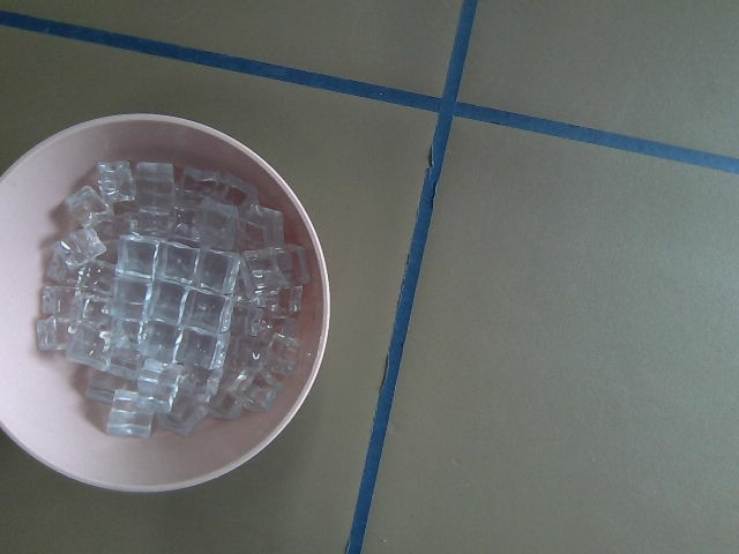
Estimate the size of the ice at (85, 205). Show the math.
Actual size ≈ 2.1 cm
Edges: (76, 191), (96, 220)
Apparent size = √((96 − 76)² + (220 − 191)²) = 35 px
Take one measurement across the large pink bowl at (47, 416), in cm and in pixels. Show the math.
Actual size ≈ 20.0 cm
Edges: (164, 117), (164, 489)
Apparent size = 489 − 117 = 372 px
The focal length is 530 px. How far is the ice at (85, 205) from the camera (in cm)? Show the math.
Depth = focal length × actual size / apparent size = 530 × 2.1 / 35 = 31.8 cm
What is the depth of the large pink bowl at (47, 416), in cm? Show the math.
Depth = focal length × actual size / apparent size = 530 × 20.0 / 372 = 28.5 cm
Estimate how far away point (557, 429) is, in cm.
37.7
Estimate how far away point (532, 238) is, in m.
0.375
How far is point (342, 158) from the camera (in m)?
0.376
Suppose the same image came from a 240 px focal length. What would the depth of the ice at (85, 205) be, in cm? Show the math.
Depth = focal length × actual size / apparent size = 240 × 2.1 / 35 = 14.4 cm
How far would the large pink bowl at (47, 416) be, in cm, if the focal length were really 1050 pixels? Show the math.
Depth = focal length × actual size / apparent size = 1050 × 20.0 / 372 = 56.5 cm
